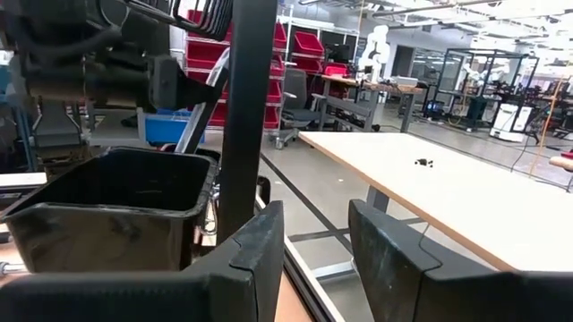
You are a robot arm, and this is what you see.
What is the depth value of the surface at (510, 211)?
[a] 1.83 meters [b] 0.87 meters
[b] 0.87 meters
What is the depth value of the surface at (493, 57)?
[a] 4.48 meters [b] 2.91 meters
[a] 4.48 meters
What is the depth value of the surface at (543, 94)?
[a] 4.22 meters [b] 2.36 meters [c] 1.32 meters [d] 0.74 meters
[a] 4.22 meters
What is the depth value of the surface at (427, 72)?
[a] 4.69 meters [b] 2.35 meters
[a] 4.69 meters
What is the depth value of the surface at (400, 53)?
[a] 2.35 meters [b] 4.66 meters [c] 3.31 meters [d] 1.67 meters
[b] 4.66 meters
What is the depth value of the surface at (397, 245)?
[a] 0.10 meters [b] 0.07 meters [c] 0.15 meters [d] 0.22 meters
[b] 0.07 meters
